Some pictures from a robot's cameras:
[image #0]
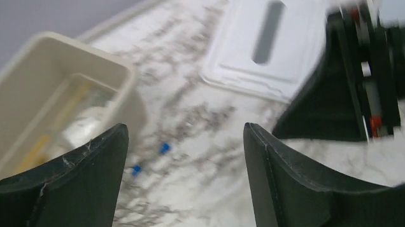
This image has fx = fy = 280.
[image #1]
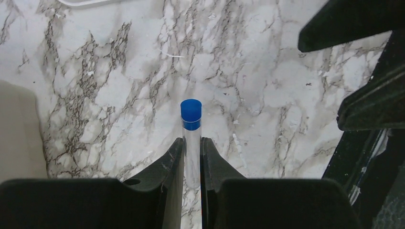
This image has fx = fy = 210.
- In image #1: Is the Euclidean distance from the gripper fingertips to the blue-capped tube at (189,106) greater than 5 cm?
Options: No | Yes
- No
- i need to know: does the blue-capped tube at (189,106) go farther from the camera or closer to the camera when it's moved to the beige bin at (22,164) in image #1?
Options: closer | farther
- farther
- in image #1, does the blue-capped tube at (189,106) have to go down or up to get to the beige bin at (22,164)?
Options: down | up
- down
